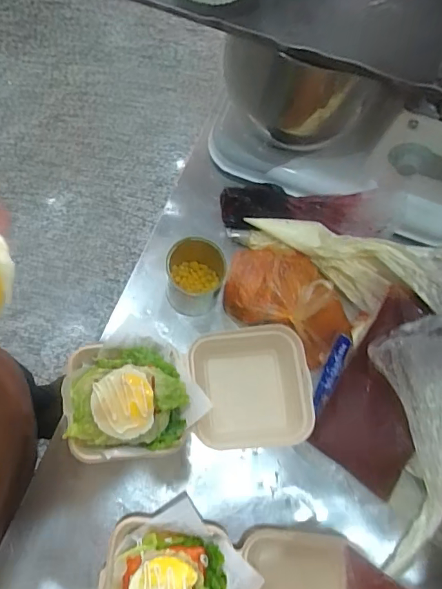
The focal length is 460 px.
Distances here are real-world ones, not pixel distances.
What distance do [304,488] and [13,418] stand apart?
0.37m

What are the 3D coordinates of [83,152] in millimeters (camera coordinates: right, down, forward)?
(-494, -504, 1616)

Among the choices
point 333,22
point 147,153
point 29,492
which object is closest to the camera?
point 333,22

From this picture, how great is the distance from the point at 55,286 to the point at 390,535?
118.6cm

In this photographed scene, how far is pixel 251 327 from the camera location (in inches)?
23.64

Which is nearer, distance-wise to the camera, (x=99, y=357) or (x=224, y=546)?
(x=224, y=546)

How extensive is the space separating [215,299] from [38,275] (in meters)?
1.00

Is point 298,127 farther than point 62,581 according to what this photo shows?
Yes

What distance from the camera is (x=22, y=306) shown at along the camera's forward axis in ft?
4.61

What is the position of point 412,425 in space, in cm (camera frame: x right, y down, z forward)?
(22.6, 15.7, 55.1)

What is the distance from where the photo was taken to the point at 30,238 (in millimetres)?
1468

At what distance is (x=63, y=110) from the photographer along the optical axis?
1643mm

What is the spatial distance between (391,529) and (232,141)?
1.898ft

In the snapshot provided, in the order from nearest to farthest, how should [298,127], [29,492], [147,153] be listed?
[29,492] → [298,127] → [147,153]

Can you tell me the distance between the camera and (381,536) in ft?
1.90

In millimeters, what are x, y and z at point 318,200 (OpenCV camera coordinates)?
(140, -136, 679)

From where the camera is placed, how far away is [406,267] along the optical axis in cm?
59.0

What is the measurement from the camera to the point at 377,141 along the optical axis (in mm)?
621

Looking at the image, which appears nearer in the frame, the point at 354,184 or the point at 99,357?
the point at 99,357

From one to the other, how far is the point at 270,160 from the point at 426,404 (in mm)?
391

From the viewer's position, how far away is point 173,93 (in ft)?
5.70

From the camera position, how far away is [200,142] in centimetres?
73.6

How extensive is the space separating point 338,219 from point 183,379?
315 mm
